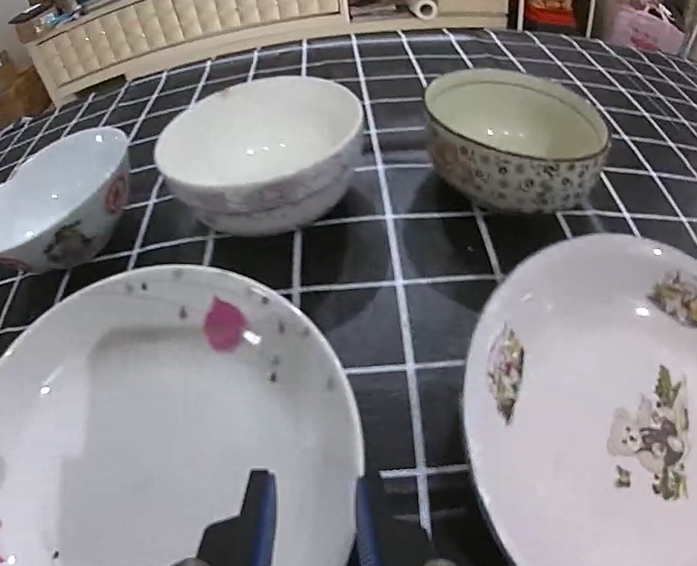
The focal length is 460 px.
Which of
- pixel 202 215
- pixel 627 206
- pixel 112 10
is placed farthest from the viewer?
pixel 112 10

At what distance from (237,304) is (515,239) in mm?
150

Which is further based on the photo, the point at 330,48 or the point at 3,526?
the point at 330,48

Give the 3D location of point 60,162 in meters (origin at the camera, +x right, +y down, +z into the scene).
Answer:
(-0.197, -0.094, 0.267)

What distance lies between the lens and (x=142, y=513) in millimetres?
152

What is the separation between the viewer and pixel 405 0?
146.2 cm

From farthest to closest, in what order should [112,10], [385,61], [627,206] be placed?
[112,10]
[385,61]
[627,206]

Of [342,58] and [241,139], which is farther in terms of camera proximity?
[342,58]

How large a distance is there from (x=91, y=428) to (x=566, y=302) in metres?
0.221

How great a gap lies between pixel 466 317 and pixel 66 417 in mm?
196

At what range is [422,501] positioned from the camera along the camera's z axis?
15.6 centimetres

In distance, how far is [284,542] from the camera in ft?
0.447

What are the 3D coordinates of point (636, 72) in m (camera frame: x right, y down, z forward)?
(0.320, -0.250, 0.397)

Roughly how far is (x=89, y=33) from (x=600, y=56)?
5.192 ft

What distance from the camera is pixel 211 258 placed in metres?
0.246

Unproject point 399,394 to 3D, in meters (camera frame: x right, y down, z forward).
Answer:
(0.022, 0.046, 0.186)

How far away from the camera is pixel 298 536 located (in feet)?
0.443

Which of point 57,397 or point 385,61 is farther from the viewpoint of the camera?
point 385,61

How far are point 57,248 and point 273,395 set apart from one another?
0.496 ft

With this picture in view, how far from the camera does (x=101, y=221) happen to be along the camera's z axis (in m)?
0.230

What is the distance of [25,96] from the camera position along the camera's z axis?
4.747ft

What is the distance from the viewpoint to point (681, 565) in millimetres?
118

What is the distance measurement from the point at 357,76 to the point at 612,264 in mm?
280
